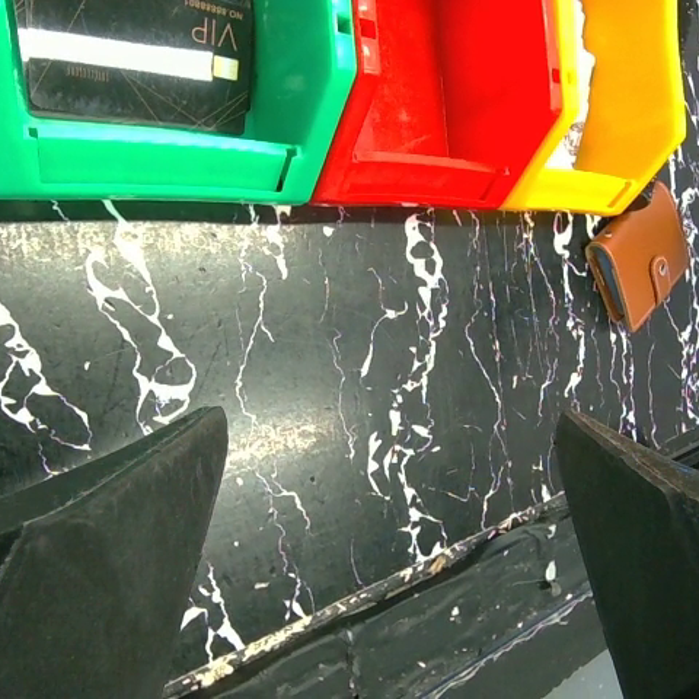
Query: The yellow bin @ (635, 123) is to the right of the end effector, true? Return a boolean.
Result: true
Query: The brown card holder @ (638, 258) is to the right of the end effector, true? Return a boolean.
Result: true
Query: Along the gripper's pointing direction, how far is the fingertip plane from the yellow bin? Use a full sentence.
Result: The approach-axis offset between the TCP and the yellow bin is 26.9 centimetres.
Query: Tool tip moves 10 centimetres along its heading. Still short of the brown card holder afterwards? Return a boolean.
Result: true
